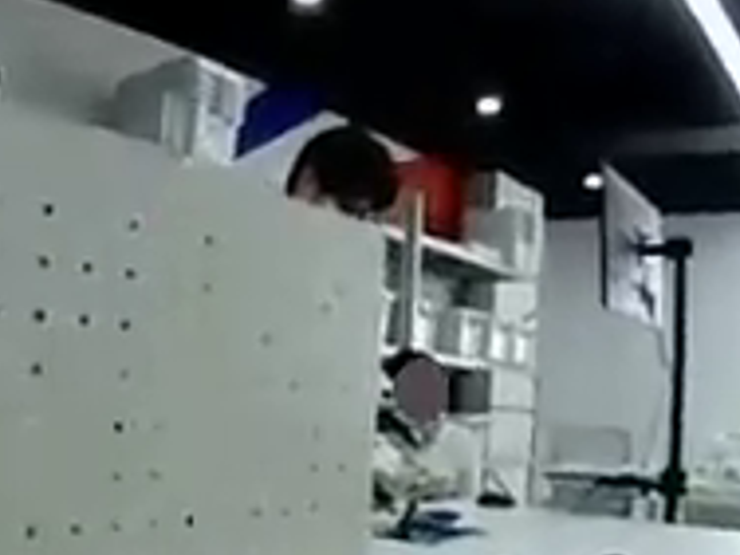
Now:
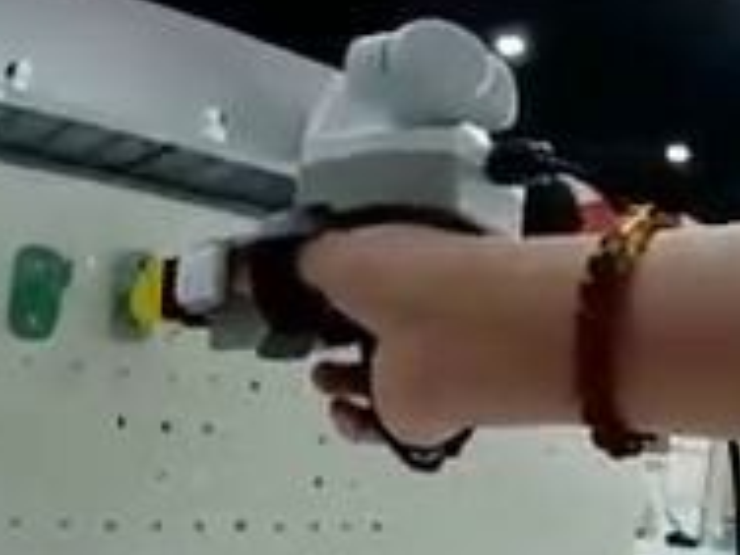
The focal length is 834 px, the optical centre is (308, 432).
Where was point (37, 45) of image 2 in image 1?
out of view
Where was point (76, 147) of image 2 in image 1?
out of view
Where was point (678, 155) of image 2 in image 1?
[489, 108]
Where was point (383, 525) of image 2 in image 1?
out of view
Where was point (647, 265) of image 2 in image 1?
moved
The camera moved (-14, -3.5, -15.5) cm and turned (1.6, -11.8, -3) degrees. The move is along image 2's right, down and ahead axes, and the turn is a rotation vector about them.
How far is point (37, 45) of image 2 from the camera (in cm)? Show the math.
Match in image 1: out of view, so can't triangulate
Depth: about 271.5 cm
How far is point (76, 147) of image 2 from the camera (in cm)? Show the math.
Match in image 1: out of view, so can't triangulate
Depth: about 249.5 cm
